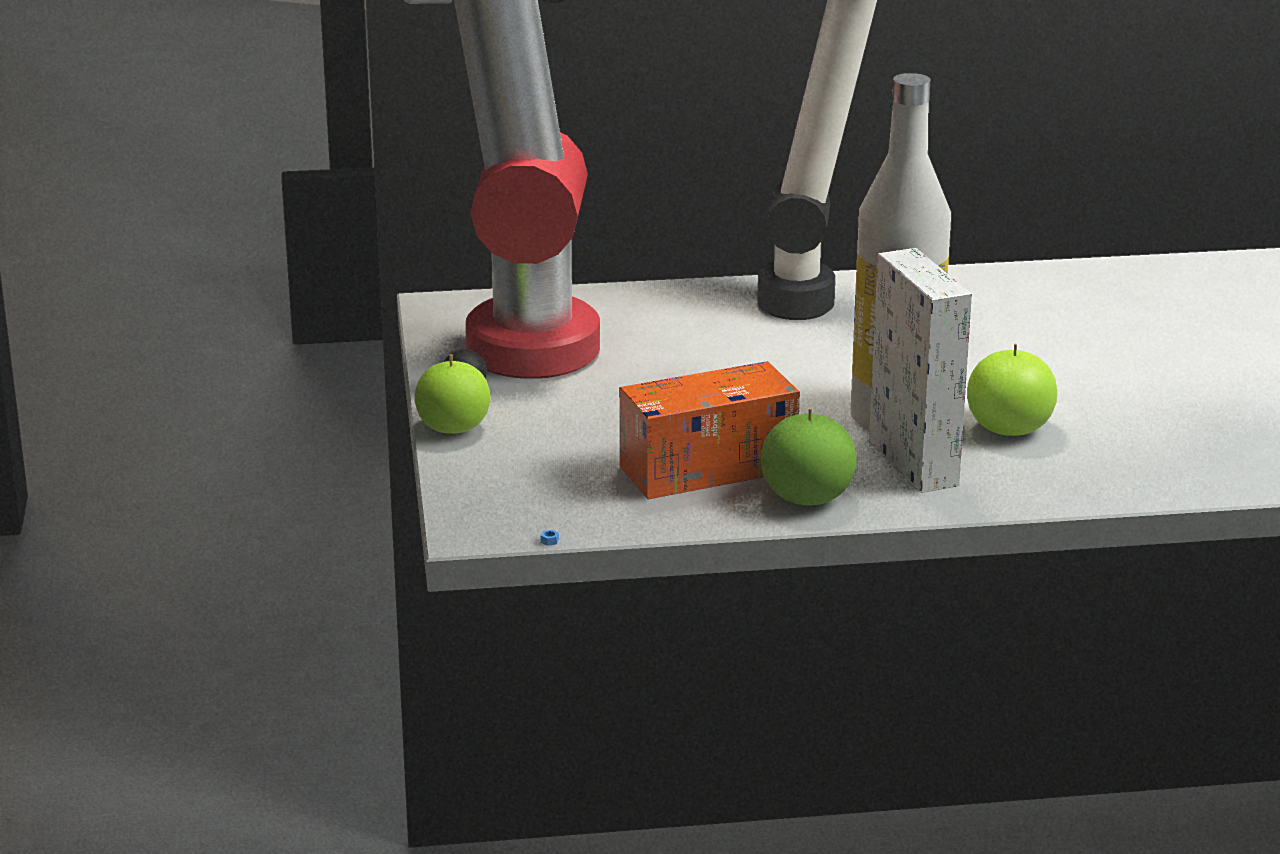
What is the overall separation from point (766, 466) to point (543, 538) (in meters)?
0.188

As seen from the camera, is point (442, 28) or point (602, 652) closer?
point (442, 28)

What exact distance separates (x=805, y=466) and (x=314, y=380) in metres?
2.288

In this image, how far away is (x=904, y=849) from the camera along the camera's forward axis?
9.854 ft

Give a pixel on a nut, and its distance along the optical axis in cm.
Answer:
(549, 537), 195.1 cm

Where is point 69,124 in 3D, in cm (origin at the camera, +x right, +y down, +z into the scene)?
(-119.4, -63.3, 525.4)

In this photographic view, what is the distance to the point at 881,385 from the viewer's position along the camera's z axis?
2069mm

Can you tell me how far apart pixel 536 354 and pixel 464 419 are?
5.31 inches

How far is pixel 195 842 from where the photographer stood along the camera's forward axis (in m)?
3.015

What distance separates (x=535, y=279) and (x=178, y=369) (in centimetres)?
210.4

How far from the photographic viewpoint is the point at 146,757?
3.175 meters

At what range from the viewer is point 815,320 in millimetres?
2332

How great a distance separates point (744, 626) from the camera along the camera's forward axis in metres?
2.927

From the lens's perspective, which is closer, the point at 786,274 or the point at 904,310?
the point at 904,310

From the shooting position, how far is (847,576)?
2915mm

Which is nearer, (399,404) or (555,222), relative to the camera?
(555,222)

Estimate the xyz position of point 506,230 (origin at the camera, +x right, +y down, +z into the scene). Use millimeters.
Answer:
(-115, -169, 2165)

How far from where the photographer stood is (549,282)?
220.7 cm
